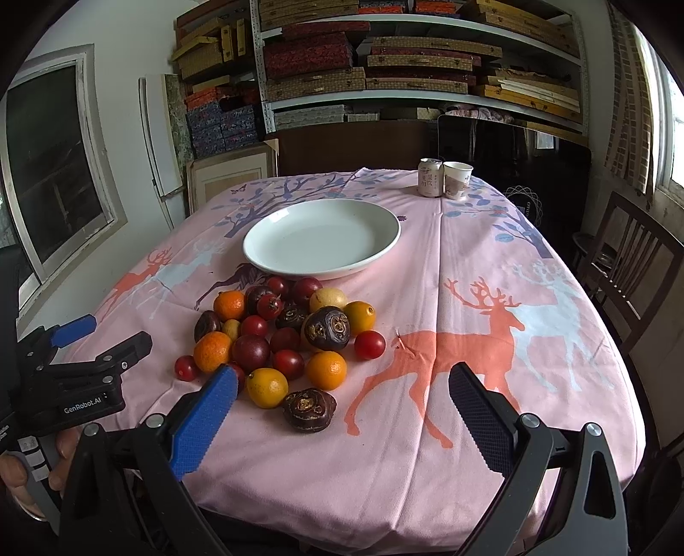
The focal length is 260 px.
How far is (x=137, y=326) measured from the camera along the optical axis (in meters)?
0.313

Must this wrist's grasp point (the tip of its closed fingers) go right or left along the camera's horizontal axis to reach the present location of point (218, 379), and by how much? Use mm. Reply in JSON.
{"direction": "left", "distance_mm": 52}

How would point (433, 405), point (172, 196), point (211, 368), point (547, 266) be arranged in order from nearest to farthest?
point (433, 405), point (211, 368), point (547, 266), point (172, 196)

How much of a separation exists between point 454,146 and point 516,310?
1.123 metres

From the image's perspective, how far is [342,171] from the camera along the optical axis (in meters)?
1.323

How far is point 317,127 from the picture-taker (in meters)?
1.215

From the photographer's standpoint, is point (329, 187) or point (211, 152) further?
point (211, 152)

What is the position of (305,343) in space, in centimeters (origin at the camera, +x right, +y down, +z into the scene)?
(-3.9, 5.2, 25.8)

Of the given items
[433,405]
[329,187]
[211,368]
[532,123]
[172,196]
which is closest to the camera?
[433,405]

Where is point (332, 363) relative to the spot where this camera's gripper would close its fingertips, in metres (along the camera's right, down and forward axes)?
(-0.011, 0.026, 0.094)

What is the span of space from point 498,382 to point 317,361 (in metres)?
0.173

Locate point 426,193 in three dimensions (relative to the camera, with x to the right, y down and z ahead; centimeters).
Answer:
(20.3, -23.9, 59.3)

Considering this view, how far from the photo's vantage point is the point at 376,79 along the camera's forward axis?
1002 millimetres

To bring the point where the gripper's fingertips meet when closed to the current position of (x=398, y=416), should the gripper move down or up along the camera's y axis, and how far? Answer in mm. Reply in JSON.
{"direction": "down", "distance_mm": 68}

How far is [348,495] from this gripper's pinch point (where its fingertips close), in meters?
0.109

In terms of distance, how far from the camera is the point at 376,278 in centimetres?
36.3

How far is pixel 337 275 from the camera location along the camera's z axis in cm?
34.0

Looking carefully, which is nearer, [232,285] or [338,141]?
[232,285]

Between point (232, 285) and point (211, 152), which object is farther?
point (211, 152)

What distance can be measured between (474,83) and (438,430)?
1562 millimetres

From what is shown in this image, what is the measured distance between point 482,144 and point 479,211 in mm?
850

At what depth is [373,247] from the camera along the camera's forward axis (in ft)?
1.348

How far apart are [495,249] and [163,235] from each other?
5.571 ft

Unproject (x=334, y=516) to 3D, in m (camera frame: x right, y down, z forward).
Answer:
(-0.007, 0.154, 0.132)

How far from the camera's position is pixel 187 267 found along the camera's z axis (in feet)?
1.419

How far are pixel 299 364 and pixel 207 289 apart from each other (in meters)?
0.232

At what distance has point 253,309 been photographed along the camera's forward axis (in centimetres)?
29.8
